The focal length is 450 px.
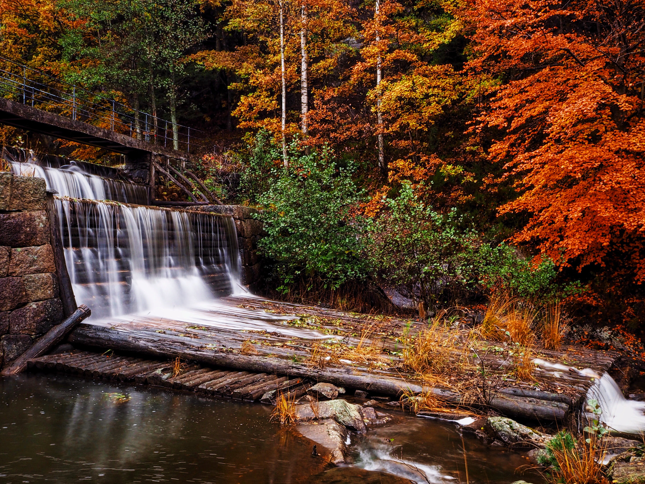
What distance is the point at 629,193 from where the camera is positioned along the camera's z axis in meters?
7.94

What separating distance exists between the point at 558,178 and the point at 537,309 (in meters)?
2.67

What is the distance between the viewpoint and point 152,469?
335 cm

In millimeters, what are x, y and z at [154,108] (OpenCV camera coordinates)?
(-8024, -6340, 21231)

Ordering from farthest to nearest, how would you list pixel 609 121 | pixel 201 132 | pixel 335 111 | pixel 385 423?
pixel 201 132, pixel 335 111, pixel 609 121, pixel 385 423

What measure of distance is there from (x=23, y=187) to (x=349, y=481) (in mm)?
5919

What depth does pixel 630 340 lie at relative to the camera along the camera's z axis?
9858mm

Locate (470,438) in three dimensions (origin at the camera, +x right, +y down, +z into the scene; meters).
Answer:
(1.39, 1.86, 4.30)

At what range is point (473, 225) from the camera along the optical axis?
11.8 meters

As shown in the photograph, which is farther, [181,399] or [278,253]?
[278,253]

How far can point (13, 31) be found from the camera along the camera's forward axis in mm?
23102

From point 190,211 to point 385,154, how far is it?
8.46 metres

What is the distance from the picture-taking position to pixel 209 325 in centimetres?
763

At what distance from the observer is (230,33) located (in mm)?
26703

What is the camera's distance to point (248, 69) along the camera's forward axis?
764 inches

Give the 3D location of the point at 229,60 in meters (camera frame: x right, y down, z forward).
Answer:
(-4.36, -8.39, 20.82)

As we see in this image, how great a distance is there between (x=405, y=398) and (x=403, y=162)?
10.3 metres

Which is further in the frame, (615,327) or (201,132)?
(201,132)

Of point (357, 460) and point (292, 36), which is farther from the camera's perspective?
point (292, 36)

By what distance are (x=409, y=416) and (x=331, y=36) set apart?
16760mm

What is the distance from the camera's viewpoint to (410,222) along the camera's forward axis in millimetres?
10599

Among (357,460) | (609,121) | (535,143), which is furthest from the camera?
(535,143)

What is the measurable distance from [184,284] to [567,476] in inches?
348
